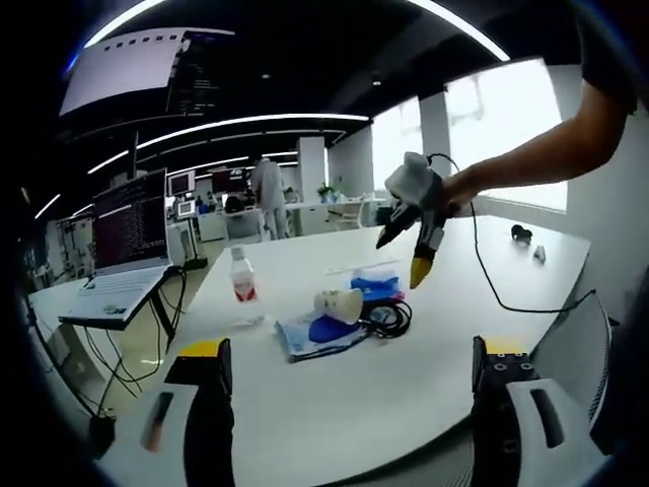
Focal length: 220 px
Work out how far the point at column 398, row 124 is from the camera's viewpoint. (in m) 3.570 m from the camera.
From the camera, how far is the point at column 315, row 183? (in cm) It's 570.3 cm away.
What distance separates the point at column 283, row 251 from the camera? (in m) The depth is 0.970 m.
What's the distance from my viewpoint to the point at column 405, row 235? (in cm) Roughly 112.9 cm from the viewpoint.
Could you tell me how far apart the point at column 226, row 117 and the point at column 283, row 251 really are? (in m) Approximately 4.031 m.
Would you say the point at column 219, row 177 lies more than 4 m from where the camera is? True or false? False
